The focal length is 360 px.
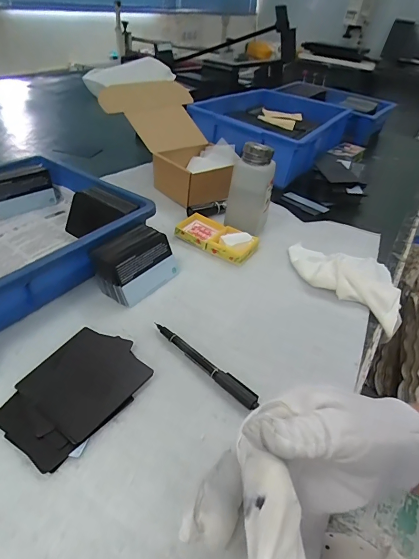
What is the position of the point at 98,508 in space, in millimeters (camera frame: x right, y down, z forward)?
(-76, 158, 251)

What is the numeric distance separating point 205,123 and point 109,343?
478 millimetres

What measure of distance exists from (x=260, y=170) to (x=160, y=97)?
29.2 centimetres

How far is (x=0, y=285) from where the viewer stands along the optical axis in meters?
0.325

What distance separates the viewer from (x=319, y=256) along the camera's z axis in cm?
51.6

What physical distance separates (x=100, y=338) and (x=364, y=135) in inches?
40.46

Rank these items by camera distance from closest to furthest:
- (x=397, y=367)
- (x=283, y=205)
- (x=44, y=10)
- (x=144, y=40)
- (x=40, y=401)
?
(x=40, y=401)
(x=283, y=205)
(x=397, y=367)
(x=44, y=10)
(x=144, y=40)

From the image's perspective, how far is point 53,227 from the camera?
502mm

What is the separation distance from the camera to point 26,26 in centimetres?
183.3

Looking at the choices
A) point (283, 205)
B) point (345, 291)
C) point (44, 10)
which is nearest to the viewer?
point (345, 291)

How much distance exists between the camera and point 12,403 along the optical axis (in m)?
0.298

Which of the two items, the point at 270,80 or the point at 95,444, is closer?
the point at 95,444

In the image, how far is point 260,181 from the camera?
0.490 m

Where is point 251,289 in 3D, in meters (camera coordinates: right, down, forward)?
(0.052, 0.012, 0.453)

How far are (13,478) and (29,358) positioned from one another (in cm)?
10.8

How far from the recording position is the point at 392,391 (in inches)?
47.94

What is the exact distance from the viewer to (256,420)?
17.5 centimetres

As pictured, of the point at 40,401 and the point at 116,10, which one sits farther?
the point at 116,10

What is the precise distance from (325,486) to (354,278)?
287 mm

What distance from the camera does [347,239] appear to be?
1.900 feet

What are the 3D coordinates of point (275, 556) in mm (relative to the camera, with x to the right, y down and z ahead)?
(29, 120, 157)

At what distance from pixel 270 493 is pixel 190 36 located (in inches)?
107.97

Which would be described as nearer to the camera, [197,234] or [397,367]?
[197,234]
